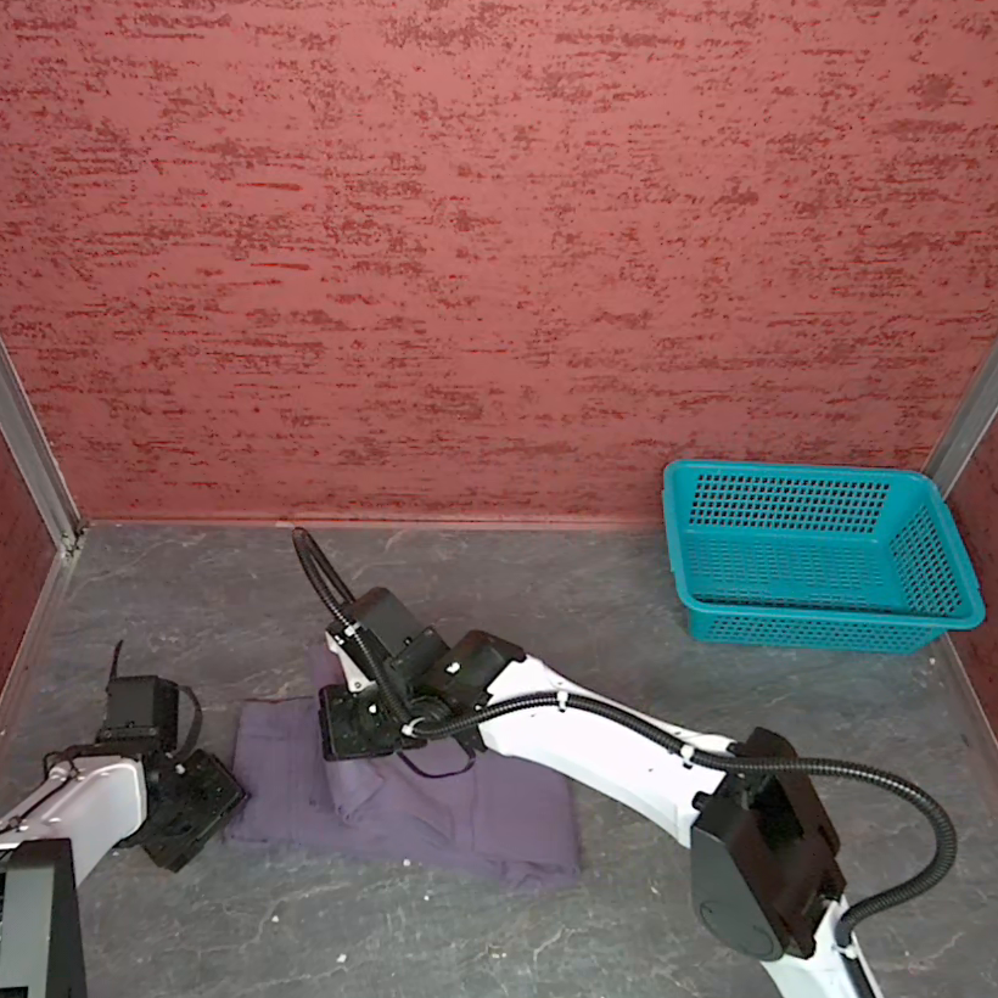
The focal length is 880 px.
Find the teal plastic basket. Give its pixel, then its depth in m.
(762, 554), 1.209 m
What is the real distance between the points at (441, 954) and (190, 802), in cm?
28.7
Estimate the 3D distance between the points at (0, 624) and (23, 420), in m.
0.259
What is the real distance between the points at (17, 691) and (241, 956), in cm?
49.1
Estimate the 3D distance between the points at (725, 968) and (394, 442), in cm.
73.0
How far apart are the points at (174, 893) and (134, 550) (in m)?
0.506
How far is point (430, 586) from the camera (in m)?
1.176
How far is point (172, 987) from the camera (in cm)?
84.7
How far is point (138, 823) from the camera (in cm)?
66.2
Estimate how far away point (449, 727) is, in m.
0.637
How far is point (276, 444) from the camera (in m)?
1.157
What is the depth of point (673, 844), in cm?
94.4
